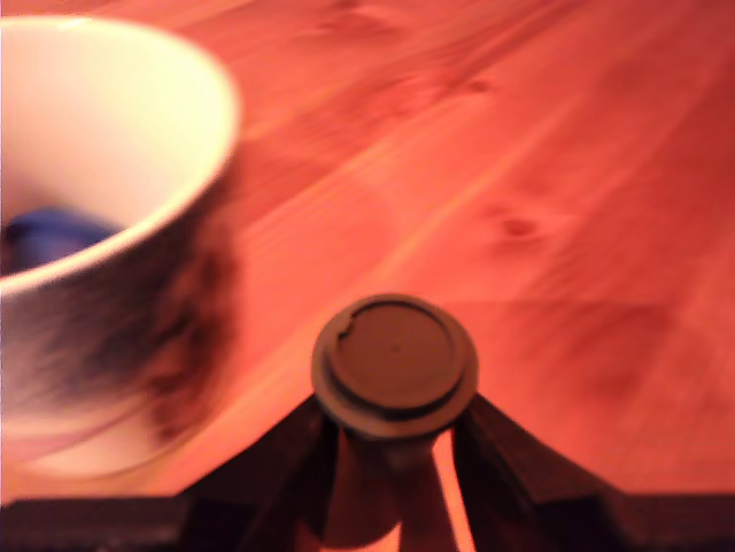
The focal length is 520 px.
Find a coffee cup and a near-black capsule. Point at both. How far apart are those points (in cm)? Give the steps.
Coffee cup: at (109, 247), depth ≈ 7.8 cm
Near-black capsule: at (393, 365), depth ≈ 10.0 cm
Offset across the image ≈ 4.9 cm
Depth offset = 10.0 − 7.8 = 2.2 cm
Straight-line distance = √(offset across the image² + depth offset²) = √(4.9² + 2.2²) = 5.4 cm
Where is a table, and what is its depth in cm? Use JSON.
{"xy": [550, 173], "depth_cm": 23.2}
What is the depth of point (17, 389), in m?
0.092
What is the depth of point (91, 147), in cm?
13.7
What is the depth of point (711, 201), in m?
0.228
